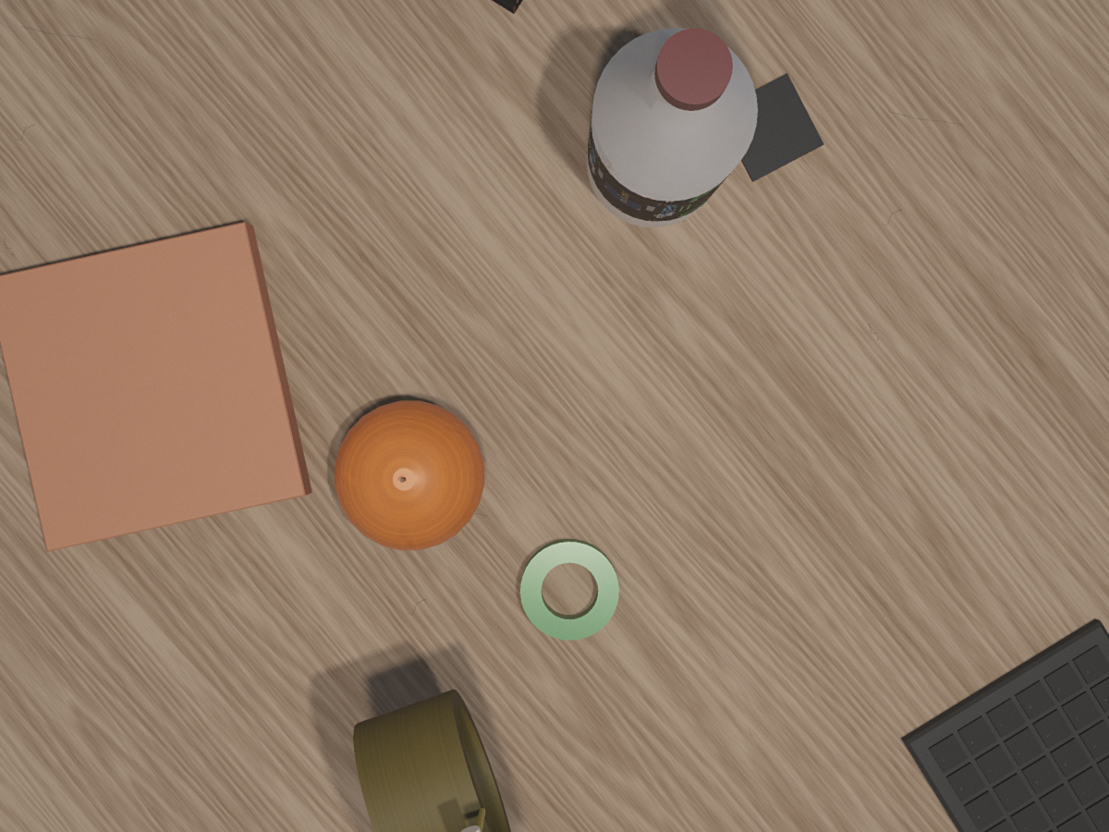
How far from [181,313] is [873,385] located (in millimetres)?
391

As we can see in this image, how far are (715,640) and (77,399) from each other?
38.3cm

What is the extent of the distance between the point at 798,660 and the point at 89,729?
1.339 ft

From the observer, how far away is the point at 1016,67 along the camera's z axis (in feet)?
3.23

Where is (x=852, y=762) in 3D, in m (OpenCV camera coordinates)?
(0.171, 0.198, 0.994)

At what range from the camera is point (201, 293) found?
3.154ft

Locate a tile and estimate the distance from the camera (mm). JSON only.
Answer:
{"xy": [779, 129], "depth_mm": 983}

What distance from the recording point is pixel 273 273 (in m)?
0.99

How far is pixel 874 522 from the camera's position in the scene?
3.252ft

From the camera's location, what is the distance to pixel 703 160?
2.554ft

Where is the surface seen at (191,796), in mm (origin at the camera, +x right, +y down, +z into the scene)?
(-208, 218, 996)

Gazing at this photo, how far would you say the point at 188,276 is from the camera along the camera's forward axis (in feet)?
3.15

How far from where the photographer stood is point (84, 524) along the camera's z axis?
96.4 centimetres

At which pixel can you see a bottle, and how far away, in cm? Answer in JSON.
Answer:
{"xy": [668, 125], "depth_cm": 74.7}

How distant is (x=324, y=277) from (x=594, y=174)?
17.4cm

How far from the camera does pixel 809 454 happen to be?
38.99 inches
